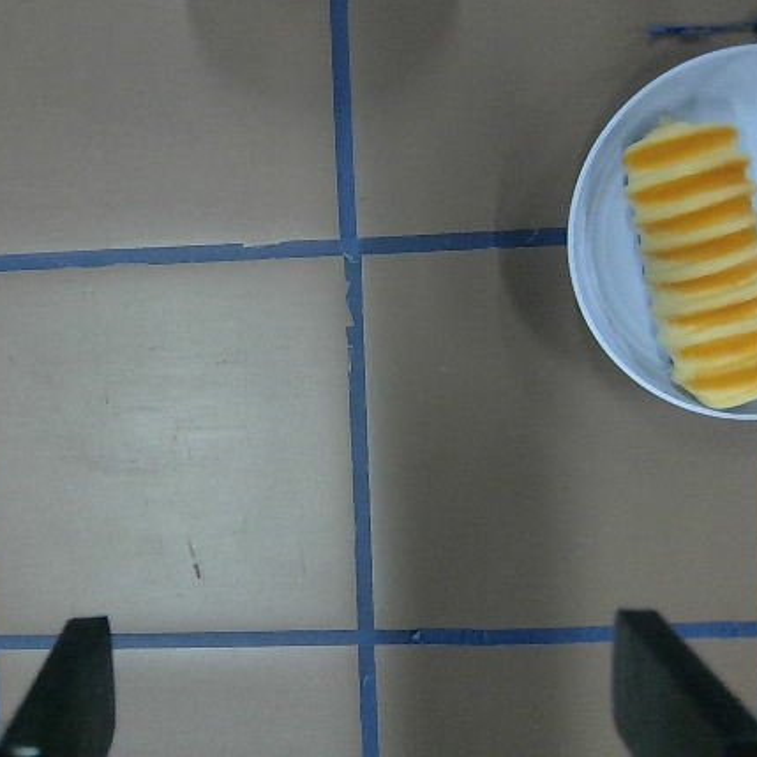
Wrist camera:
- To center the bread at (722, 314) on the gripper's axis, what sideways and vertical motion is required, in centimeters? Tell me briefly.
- It's 20.8 centimeters right and 3.9 centimeters up.
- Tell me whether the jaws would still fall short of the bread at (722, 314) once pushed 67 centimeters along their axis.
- No.
